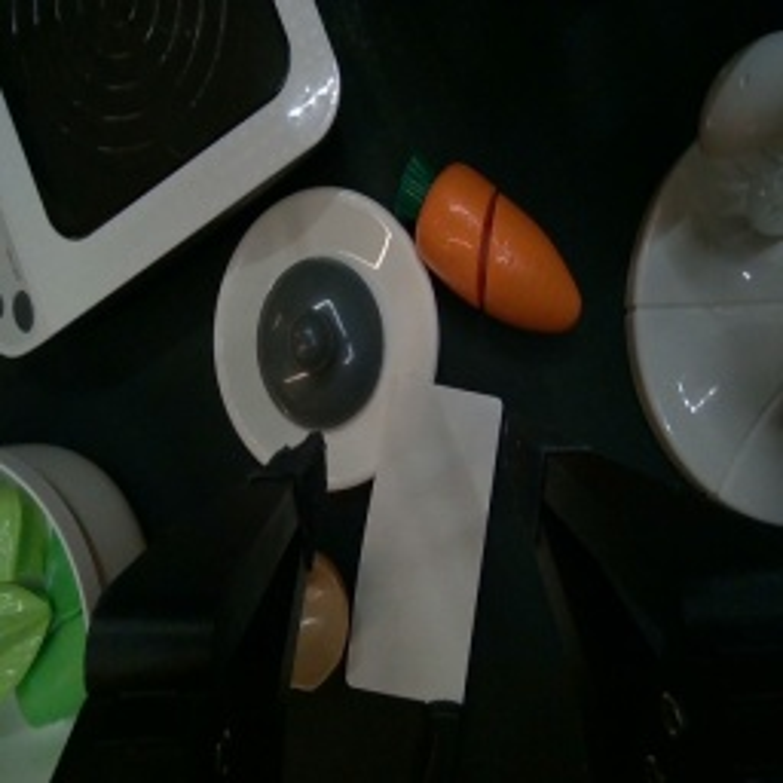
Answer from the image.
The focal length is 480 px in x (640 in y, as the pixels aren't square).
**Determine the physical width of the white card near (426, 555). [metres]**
0.052 metres

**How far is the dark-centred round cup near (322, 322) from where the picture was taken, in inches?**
8.1 inches

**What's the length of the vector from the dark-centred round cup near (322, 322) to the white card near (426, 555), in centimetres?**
8.9 centimetres

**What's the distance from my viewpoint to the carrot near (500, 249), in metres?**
0.194 metres

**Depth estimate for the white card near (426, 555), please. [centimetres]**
21.4 centimetres

